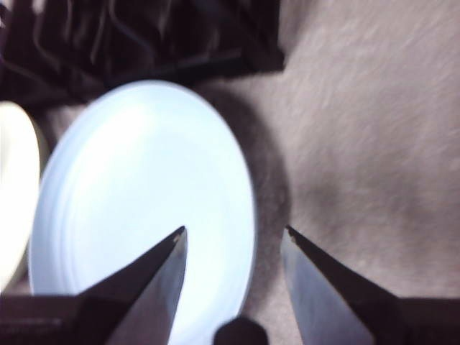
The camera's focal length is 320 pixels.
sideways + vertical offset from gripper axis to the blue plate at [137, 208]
left: 74 millimetres, down: 42 millimetres
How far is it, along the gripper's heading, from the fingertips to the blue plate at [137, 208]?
roughly 103 millimetres
